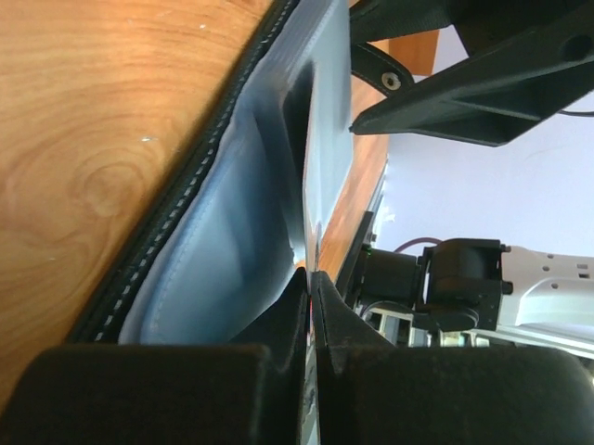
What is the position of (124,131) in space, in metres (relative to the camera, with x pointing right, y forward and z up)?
(-0.031, 0.073, 0.016)

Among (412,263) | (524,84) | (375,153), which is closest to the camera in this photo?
(524,84)

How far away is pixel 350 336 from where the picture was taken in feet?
0.279

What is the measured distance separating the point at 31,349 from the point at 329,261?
0.254 m

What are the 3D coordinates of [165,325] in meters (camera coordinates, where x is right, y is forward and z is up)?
(-0.026, 0.080, -0.020)

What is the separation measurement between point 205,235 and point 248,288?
34mm

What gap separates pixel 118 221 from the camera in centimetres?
7.5

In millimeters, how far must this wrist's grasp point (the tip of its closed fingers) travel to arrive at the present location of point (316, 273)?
10

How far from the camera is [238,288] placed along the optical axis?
4.43 inches

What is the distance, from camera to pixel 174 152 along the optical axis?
88 millimetres

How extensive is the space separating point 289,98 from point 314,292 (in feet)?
0.183

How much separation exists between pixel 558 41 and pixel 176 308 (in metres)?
0.145

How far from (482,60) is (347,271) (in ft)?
0.880

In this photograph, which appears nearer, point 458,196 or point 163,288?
point 163,288

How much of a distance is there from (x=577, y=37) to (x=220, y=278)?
0.456 ft

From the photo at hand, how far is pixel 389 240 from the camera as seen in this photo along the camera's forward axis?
0.759m

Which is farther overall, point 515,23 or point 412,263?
point 412,263

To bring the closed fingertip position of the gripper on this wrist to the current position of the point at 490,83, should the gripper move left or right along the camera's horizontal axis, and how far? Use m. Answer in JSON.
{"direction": "right", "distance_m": 0.066}

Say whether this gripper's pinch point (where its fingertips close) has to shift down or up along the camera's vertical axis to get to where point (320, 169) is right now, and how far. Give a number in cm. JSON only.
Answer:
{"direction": "up", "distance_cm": 4.0}

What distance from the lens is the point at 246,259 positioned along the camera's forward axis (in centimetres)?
11.4

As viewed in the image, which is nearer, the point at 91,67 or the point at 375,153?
the point at 91,67

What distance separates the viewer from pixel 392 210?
733 millimetres

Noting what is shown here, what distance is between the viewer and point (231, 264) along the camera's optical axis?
106 millimetres

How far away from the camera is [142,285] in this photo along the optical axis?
77mm

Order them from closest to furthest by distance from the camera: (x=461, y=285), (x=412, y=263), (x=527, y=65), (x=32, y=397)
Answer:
(x=32, y=397), (x=527, y=65), (x=461, y=285), (x=412, y=263)

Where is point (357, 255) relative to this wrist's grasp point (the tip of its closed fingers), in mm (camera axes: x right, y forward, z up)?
(57, 265, -14)

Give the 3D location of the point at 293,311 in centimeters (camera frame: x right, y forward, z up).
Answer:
(-0.1, 10.1, -2.3)
